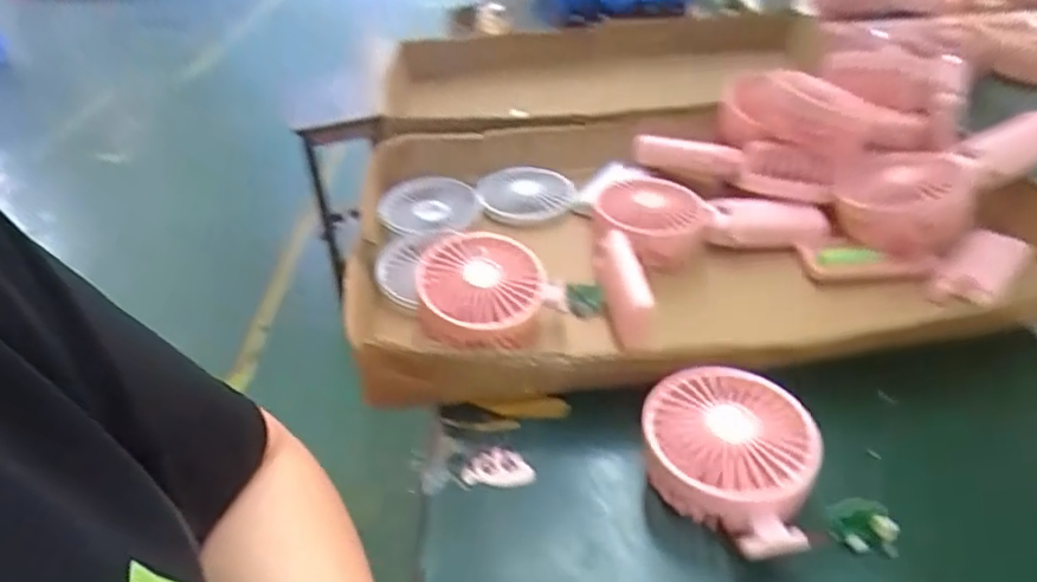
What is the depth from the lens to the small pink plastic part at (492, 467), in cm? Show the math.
Edge pixels: (460, 470), (536, 475)
True span parallel to the image plane ≈ 4.6 cm
Span in pixels = sqrt((536 - 460)^2 + (475 - 470)^2) = 76 px
Focal length ≈ 660 px
Depth = focal length * true span / span in pixels = 660 * 4.6 / 76 = 39.9 cm
